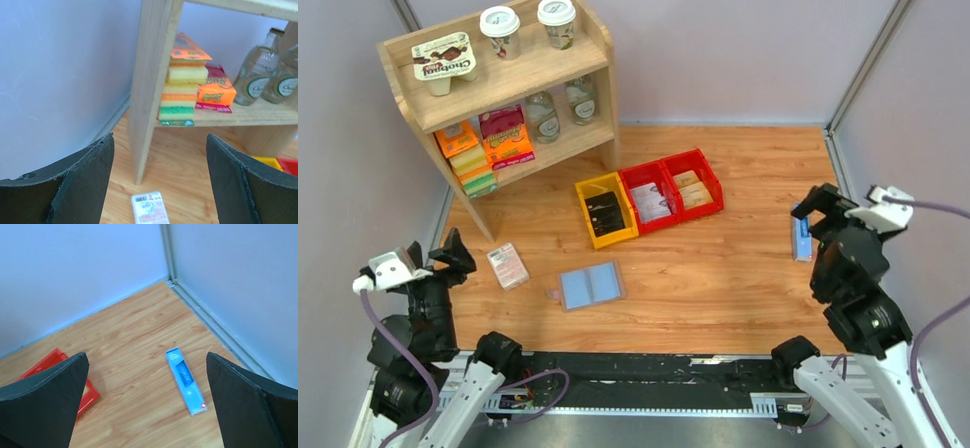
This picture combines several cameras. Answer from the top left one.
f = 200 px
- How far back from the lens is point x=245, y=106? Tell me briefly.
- It's 45.6cm away.
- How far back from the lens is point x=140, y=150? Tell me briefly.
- It's 42.9cm away.
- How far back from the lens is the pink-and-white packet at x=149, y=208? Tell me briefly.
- It's 42.8cm away.
